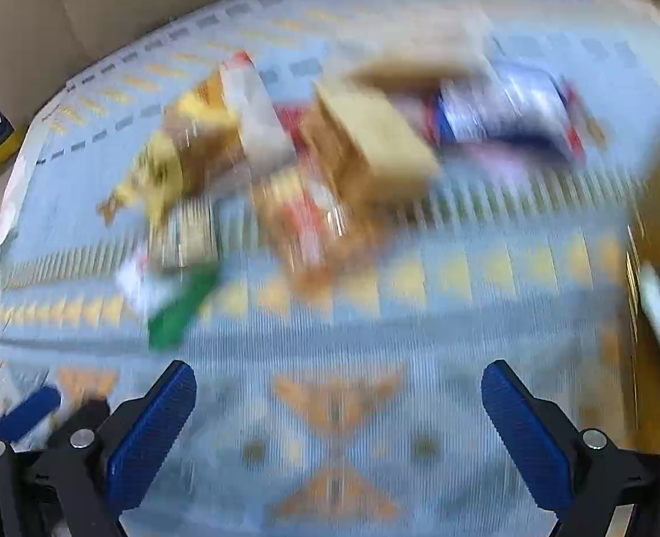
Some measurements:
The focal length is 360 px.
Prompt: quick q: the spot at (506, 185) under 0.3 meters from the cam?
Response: Yes

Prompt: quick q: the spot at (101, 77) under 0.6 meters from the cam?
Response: Yes

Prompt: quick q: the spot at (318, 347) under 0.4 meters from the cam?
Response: Yes

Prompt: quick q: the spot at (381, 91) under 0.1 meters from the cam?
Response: No

